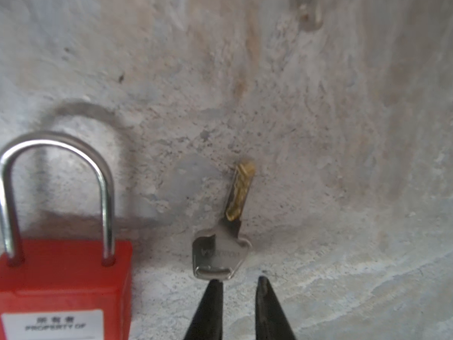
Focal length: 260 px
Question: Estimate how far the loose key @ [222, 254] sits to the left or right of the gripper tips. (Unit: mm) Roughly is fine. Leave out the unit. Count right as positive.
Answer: -3

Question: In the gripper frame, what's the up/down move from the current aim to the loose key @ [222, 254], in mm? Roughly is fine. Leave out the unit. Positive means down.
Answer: -4

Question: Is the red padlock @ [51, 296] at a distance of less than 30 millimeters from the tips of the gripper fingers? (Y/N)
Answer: N

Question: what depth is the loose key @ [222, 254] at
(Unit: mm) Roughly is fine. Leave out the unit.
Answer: 105

